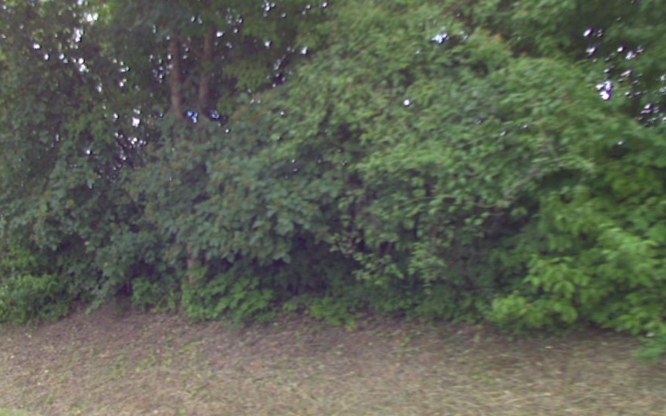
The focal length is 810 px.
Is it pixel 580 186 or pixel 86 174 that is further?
pixel 86 174

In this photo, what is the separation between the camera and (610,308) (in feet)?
21.9

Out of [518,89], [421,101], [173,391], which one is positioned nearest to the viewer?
[518,89]

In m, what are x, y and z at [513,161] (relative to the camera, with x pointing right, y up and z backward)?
(1.30, 0.32, -6.38)

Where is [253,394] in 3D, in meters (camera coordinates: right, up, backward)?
(-0.73, -1.66, -7.36)

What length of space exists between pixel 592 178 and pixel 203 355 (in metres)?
4.00

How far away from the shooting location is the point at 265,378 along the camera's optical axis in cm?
755

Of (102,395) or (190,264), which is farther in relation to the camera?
(190,264)

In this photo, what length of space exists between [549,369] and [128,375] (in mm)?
4230

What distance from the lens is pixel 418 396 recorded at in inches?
264

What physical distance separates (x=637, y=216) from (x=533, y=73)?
1.38 m

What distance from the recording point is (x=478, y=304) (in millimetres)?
7366

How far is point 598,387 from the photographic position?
246 inches

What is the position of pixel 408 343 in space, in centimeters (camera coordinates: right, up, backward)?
(66, -119, -744)

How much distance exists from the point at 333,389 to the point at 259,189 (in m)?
1.82

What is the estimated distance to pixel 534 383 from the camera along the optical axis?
6.50 metres

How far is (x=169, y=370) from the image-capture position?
8.14m

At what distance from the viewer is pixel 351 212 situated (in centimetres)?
709

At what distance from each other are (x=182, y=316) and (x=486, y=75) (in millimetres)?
4248

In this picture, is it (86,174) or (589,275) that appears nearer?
(589,275)

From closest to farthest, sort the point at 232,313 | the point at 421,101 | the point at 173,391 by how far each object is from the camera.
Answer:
the point at 421,101 → the point at 173,391 → the point at 232,313

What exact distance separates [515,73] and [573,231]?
1.27 metres

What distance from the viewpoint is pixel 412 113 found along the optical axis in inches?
265
